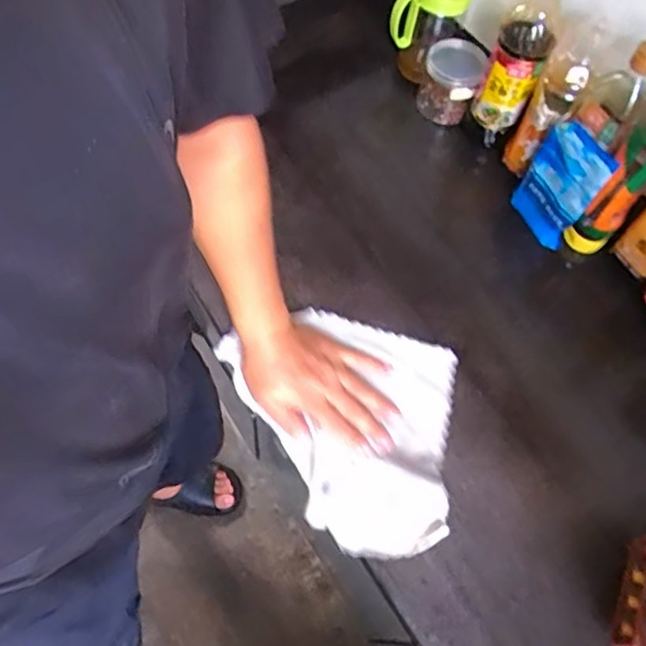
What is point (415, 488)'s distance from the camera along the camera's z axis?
2.047ft

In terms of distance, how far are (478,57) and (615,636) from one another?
0.722 m

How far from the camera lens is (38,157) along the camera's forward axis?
22.9 centimetres

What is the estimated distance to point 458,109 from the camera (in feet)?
2.892

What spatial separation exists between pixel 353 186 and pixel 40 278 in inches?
24.01

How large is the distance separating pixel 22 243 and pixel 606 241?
2.390 feet

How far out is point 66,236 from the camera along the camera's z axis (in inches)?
10.12

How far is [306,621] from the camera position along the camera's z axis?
1.256 metres

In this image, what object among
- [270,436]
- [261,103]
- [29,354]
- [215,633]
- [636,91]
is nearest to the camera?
[29,354]

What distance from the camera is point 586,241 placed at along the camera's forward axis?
30.73 inches

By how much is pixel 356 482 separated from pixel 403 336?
0.185m

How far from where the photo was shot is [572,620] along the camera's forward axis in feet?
1.945

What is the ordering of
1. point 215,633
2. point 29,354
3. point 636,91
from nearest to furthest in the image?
1. point 29,354
2. point 636,91
3. point 215,633

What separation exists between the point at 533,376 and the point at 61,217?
585 millimetres

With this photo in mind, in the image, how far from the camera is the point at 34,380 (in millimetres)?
286

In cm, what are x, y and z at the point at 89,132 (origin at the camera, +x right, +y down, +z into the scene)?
(-9.5, -7.7, 24.3)

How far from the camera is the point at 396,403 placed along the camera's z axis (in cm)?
67.7

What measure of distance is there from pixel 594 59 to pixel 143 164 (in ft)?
2.013

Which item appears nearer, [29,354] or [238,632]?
[29,354]

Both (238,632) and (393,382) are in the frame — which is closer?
(393,382)

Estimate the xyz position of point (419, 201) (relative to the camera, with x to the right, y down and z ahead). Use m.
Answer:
(0.130, -0.164, 0.808)

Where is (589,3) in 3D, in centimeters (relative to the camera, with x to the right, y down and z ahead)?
(31.1, -37.3, 70.0)

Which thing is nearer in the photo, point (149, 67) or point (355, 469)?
point (149, 67)
